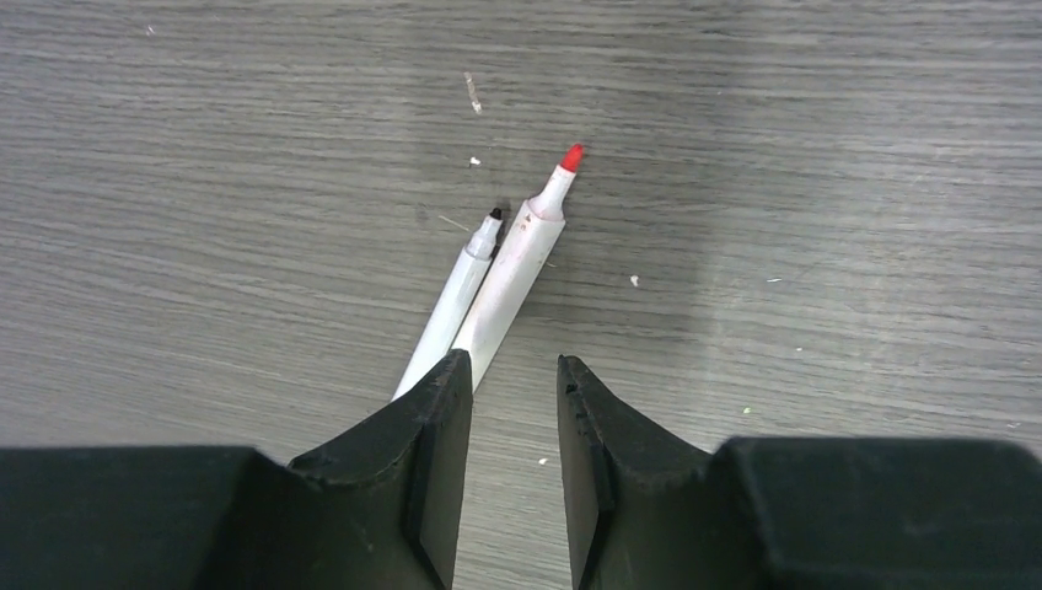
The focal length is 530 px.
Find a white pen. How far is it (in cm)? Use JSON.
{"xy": [530, 240], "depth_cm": 14.7}
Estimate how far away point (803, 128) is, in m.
0.126
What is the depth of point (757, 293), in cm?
14.3
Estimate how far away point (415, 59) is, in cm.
14.1
